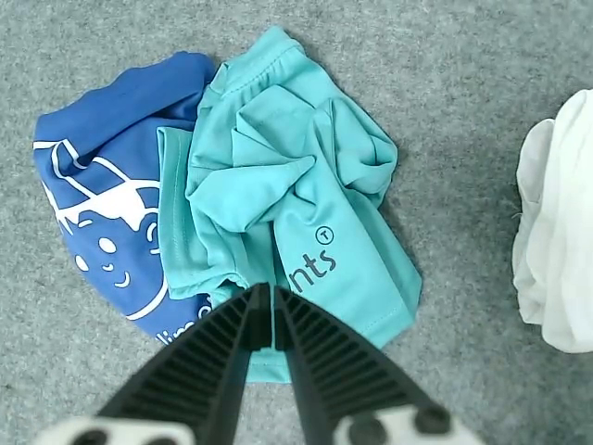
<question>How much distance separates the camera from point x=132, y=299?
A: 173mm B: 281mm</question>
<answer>B</answer>
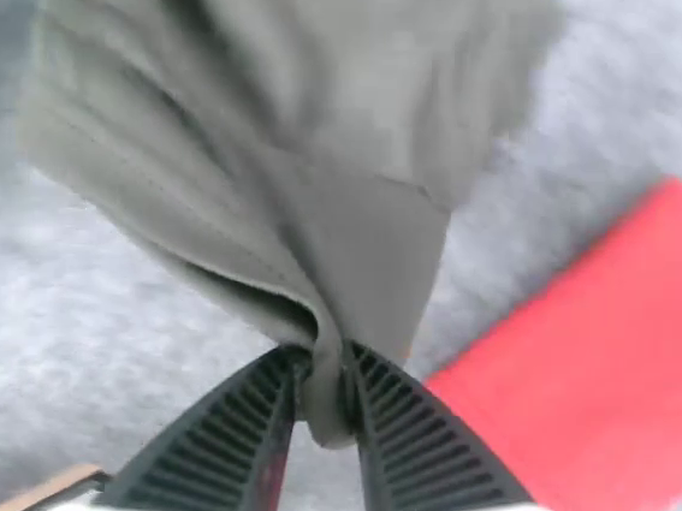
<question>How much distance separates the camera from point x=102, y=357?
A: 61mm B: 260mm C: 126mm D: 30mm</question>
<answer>B</answer>
